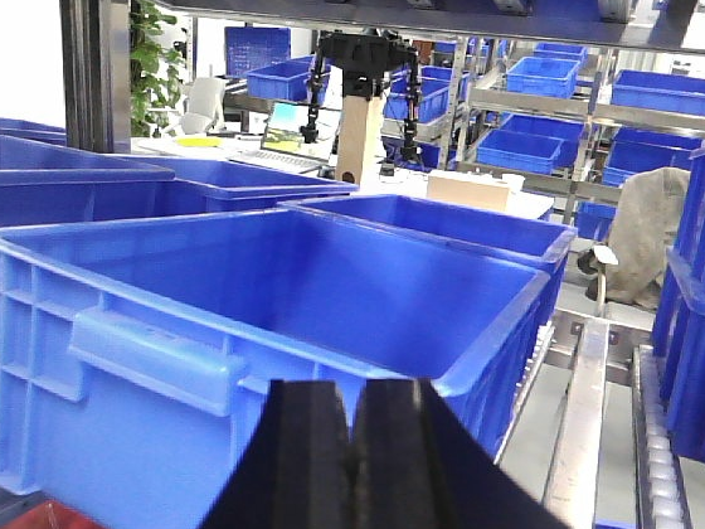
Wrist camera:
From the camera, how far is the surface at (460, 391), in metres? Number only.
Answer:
0.328
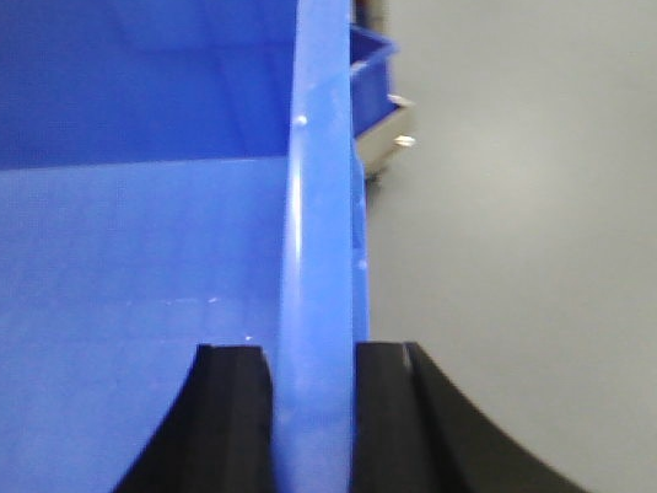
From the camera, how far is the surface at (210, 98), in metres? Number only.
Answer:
0.298
